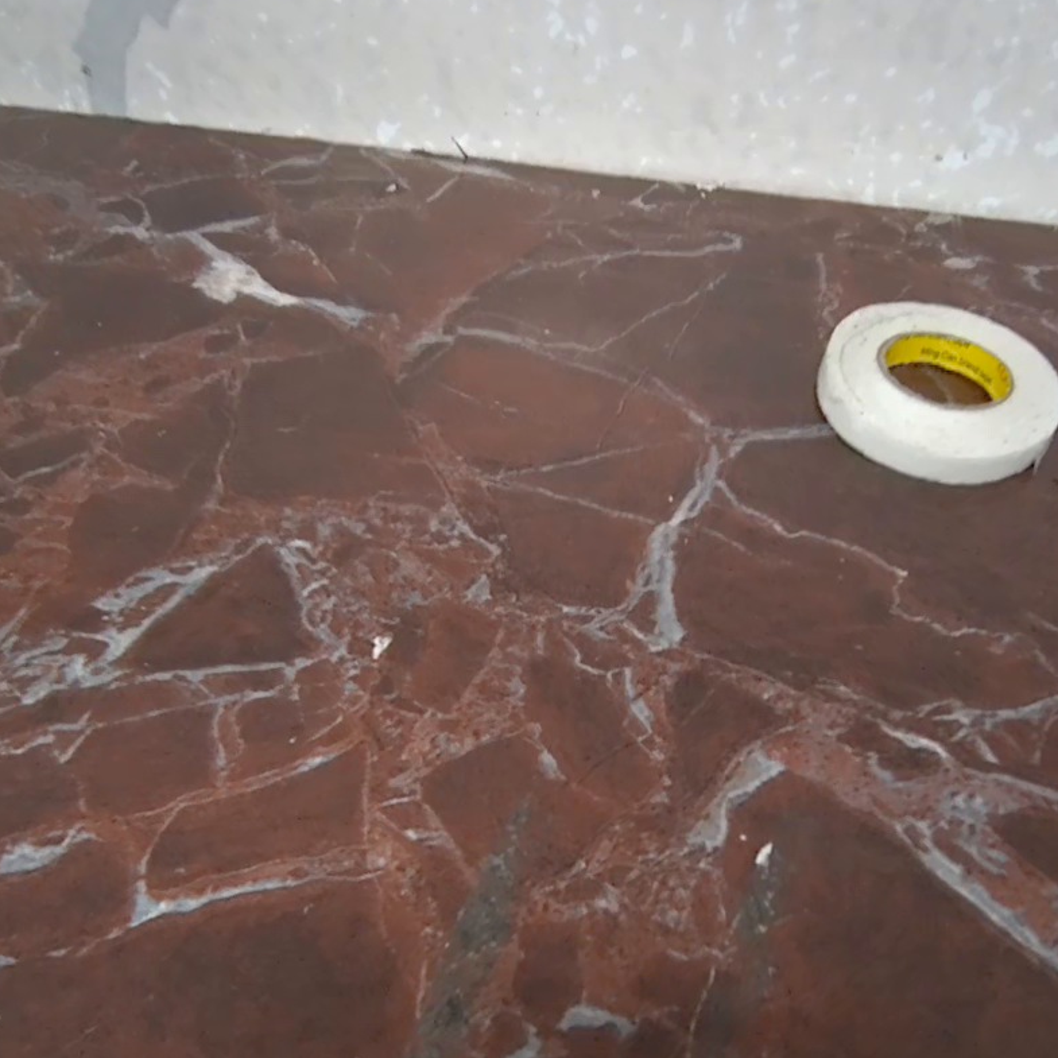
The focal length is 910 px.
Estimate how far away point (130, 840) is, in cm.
19.1
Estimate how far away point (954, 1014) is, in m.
0.18
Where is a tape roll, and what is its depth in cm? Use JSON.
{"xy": [945, 398], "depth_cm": 29.2}
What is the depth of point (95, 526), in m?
0.24
